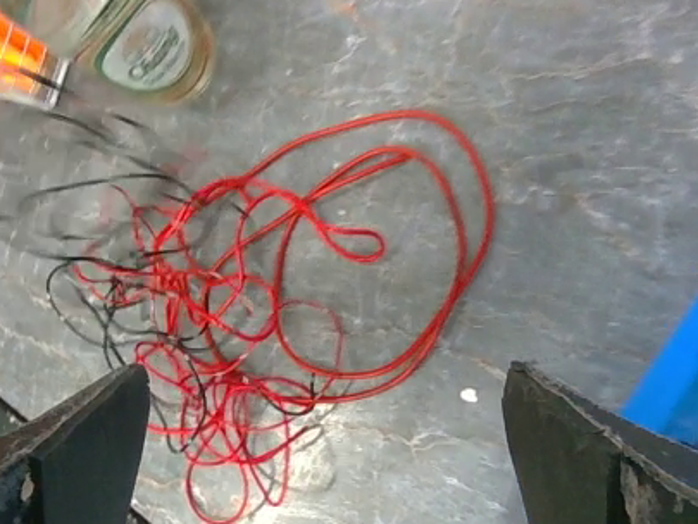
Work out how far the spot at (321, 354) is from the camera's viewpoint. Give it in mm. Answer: The spot at (321, 354) sits about 341 mm away.
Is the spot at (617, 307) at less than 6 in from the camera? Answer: no
